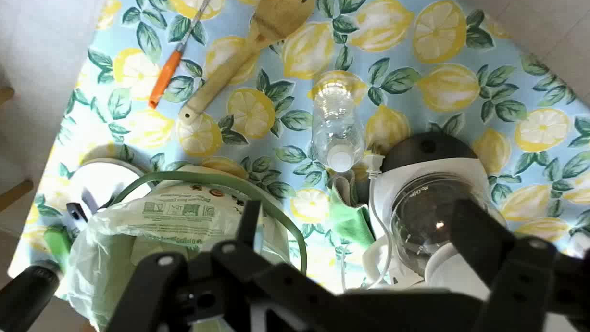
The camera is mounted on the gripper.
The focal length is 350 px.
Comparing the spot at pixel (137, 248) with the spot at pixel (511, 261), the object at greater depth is the spot at pixel (137, 248).
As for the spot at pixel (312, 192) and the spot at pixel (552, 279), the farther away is the spot at pixel (312, 192).
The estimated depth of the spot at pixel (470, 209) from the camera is 0.144 m.
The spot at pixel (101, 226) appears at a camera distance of 0.401 m.
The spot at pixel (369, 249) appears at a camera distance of 0.559 m.
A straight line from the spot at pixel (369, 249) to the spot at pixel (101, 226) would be 0.379 m long.
